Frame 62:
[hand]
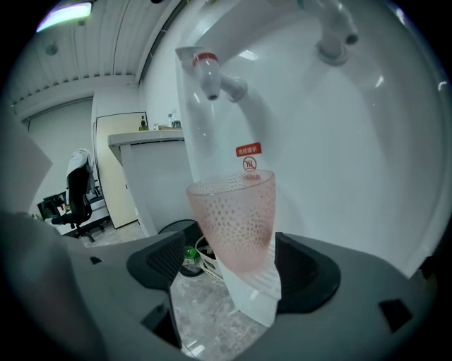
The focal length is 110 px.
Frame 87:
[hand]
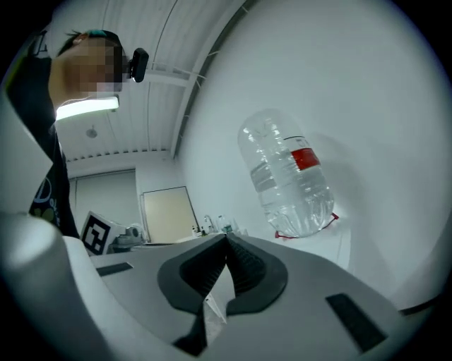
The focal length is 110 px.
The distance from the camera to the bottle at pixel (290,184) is 10.5 inches.
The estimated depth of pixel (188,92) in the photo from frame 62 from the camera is 5.0 inches.
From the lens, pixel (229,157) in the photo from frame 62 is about 5.2 inches away.
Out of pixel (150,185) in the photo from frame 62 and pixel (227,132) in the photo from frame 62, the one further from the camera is pixel (150,185) in the photo from frame 62.
